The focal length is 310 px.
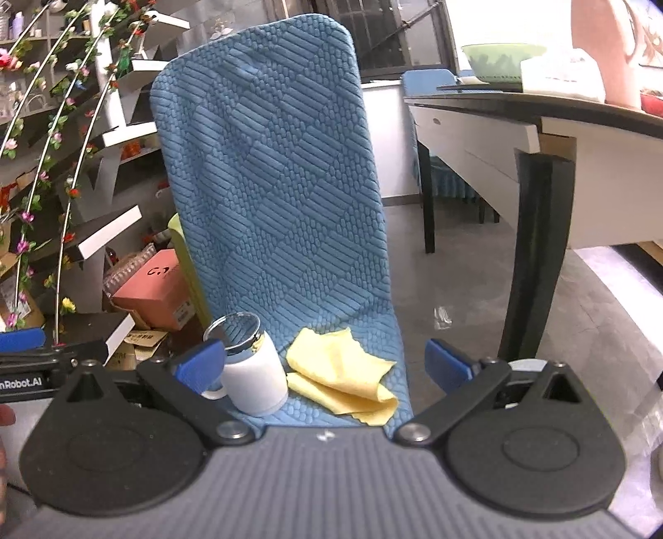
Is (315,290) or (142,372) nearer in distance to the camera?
(142,372)

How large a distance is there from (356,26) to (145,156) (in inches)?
65.33

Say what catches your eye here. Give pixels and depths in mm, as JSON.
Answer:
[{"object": "green bowl", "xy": [501, 58], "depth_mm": 406}, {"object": "dining table", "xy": [538, 112], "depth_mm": 235}, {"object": "container", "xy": [255, 379], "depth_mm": 344}, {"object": "cloth", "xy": [343, 379], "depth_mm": 355}]

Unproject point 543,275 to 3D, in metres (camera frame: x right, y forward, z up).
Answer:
(0.278, 0.319, -0.009)

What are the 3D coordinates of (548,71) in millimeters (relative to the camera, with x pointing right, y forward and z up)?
(294, 261, 256)

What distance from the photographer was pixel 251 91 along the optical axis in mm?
399

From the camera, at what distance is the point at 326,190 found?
45.0cm

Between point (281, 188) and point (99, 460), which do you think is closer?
point (99, 460)

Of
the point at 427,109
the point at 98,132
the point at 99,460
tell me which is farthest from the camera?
the point at 427,109

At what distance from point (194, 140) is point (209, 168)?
2.18 inches

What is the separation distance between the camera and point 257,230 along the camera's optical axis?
1.594 ft

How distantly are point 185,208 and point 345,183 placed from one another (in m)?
0.267

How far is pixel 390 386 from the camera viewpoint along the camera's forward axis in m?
0.379

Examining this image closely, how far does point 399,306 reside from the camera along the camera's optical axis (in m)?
1.188

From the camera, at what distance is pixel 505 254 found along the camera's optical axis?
130.2 centimetres

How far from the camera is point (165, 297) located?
2.572 feet

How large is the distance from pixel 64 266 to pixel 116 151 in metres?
0.677

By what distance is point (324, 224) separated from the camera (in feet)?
1.543
